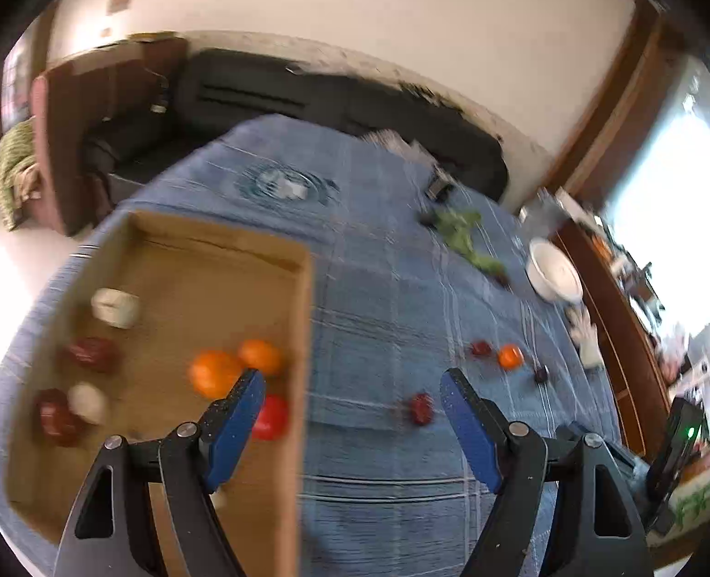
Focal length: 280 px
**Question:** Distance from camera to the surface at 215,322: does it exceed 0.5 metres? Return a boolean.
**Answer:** false

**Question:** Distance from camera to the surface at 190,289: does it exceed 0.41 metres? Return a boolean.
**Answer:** false

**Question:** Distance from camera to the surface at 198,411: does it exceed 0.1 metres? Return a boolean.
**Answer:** true

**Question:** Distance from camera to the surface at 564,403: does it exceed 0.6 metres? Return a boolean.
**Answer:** false

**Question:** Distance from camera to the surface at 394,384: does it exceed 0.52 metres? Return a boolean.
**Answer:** false

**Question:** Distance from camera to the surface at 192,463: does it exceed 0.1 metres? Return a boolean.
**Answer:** false

